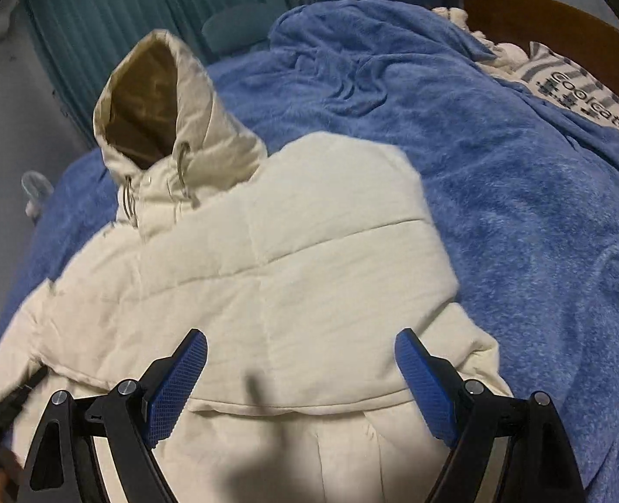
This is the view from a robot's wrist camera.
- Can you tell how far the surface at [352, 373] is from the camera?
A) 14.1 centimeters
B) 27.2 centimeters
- A) 14.1 centimeters
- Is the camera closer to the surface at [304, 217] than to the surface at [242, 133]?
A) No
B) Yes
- B) Yes
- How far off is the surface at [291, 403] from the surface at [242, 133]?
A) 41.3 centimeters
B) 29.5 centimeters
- B) 29.5 centimeters
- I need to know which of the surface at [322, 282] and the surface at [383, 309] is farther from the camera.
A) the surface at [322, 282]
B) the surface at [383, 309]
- A) the surface at [322, 282]
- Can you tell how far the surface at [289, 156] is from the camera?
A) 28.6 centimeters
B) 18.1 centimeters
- A) 28.6 centimeters
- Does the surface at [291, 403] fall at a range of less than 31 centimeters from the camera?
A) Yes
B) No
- A) Yes
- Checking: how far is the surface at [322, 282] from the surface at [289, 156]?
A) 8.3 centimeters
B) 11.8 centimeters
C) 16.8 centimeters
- C) 16.8 centimeters
